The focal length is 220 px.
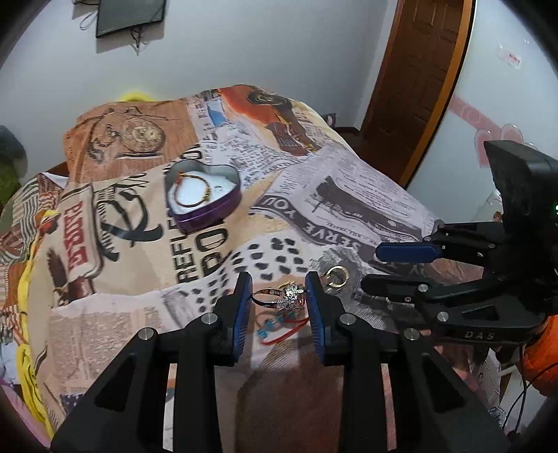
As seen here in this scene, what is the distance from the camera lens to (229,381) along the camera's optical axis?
0.107 meters

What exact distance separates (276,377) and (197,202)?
0.197 m

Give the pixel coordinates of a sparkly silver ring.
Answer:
(291, 296)

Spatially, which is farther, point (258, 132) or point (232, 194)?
point (258, 132)

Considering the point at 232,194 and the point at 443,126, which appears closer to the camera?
the point at 232,194

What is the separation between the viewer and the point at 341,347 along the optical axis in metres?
0.066

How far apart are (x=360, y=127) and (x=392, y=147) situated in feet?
1.543

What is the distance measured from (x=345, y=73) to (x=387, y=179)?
5.707ft

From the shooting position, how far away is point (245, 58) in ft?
3.525

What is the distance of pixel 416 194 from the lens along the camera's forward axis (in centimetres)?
114.4

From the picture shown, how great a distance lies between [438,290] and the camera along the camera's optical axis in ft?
0.333

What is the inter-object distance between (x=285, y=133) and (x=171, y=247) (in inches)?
16.98

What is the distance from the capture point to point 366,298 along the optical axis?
16.2 cm

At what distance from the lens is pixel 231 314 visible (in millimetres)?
83

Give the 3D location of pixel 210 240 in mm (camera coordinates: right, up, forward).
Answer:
(-79, -18, 237)

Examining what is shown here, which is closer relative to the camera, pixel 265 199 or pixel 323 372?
pixel 323 372

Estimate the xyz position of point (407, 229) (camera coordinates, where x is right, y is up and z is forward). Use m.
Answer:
(0.182, -0.007, 0.265)

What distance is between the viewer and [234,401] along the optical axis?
0.096m
